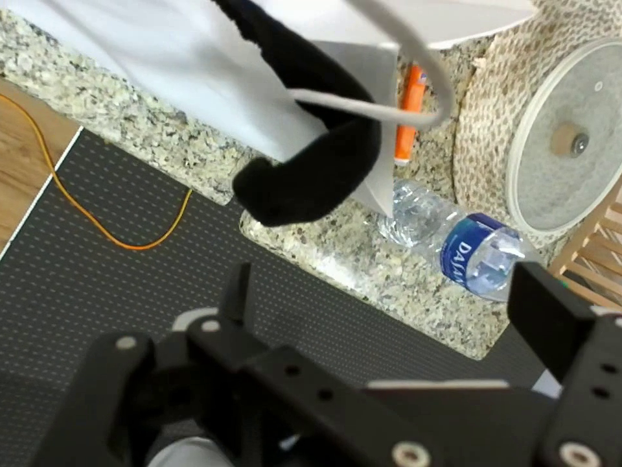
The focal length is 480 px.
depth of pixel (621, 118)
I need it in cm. 63.8 cm
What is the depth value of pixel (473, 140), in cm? 53.8 cm
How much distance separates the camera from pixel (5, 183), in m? 1.186 m
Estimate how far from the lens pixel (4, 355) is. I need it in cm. 134.9 cm
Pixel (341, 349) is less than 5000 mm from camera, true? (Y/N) Y
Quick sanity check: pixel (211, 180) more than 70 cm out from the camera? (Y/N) N
